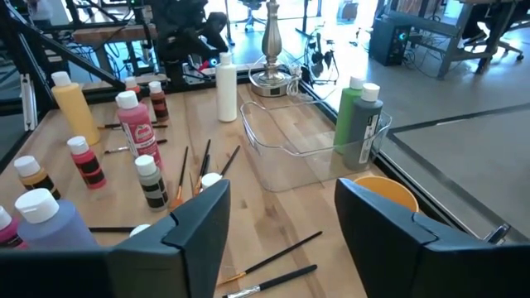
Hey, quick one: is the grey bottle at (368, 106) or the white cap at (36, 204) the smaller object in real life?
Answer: the white cap
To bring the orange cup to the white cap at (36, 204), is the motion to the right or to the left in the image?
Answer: left
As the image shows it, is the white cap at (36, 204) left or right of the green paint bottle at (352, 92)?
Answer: left
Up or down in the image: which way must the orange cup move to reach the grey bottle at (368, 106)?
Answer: up
